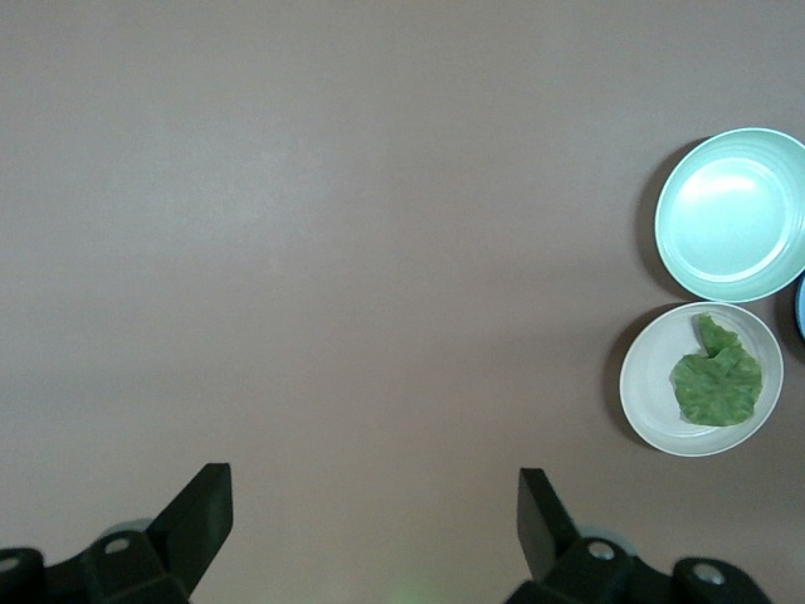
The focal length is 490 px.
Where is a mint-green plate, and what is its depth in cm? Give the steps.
Pixel: (731, 208)
Edge pixels: (730, 131), (730, 301)
Apparent span = 301 − 131 = 170 px
Real span ≈ 19.5 cm
Distance from the camera = focal length × real span ÷ apparent span = 490 × 19.5 ÷ 170 = 56.2 cm
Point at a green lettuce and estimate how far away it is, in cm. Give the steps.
Pixel: (717, 386)
Edge pixels: (697, 424), (738, 337)
Apparent span = √((738 − 697)² + (424 − 337)²) = 96 px
Real span ≈ 12.0 cm
Distance from the camera = focal length × real span ÷ apparent span = 490 × 12.0 ÷ 96 = 61.2 cm
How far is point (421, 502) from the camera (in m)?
0.649
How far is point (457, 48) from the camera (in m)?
0.551
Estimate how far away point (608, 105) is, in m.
0.559
